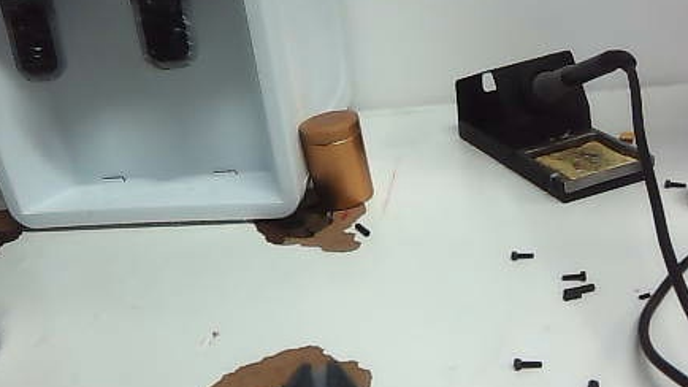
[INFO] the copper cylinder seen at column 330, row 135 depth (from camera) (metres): 0.542
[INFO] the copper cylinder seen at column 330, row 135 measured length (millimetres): 76
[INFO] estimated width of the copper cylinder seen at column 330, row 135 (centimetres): 4.6
